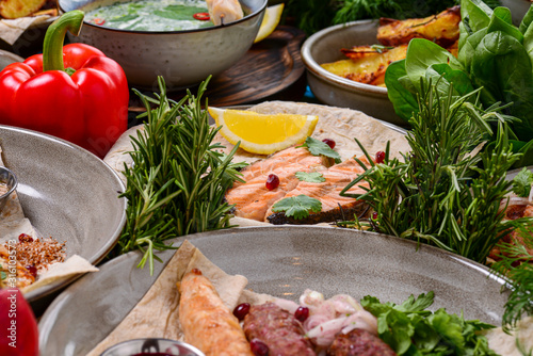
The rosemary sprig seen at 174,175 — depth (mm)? 517 millimetres
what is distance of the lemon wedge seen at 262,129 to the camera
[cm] 69.5 centimetres
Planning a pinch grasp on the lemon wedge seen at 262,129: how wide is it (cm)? 3.3 centimetres
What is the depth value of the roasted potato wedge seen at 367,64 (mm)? 846 millimetres
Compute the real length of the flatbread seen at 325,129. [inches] 10.0 inches
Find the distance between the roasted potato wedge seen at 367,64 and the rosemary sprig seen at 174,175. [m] 0.384 metres
